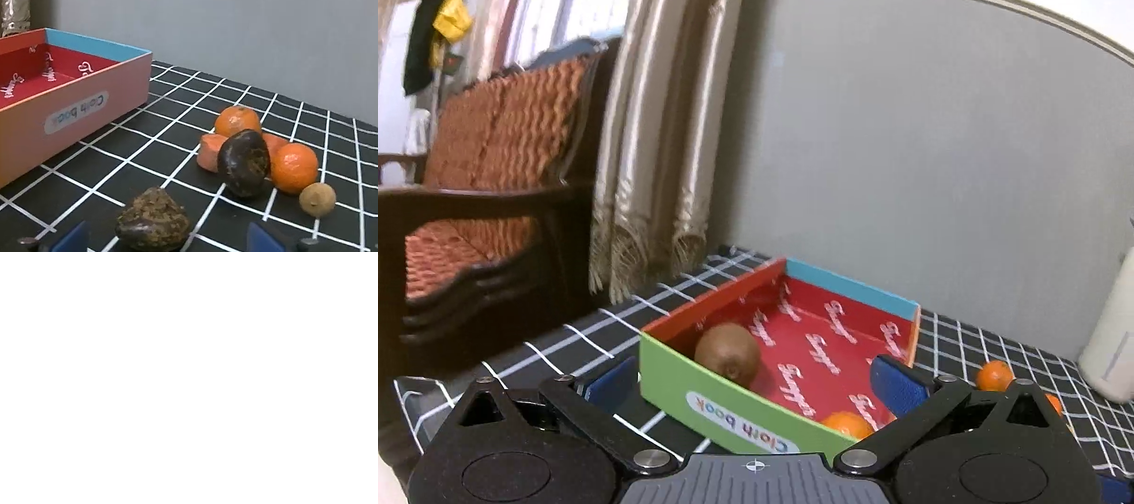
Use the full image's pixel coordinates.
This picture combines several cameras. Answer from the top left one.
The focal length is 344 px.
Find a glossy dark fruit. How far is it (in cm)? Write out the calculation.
Pixel: (244, 162)
Endpoints: (231, 136), (260, 194)
Size in the image = √((260 - 231)² + (194 - 136)²) = 65 px
True size ≈ 4.7 cm
Distance = focal length · true size / size in the image = 344 · 4.7 / 65 = 24.9 cm
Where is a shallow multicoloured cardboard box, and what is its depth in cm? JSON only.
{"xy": [48, 127], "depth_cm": 23.9}
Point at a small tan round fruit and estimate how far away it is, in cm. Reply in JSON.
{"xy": [316, 199], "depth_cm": 22.4}
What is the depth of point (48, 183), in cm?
23.2
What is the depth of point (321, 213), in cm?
22.6
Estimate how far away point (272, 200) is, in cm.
24.8
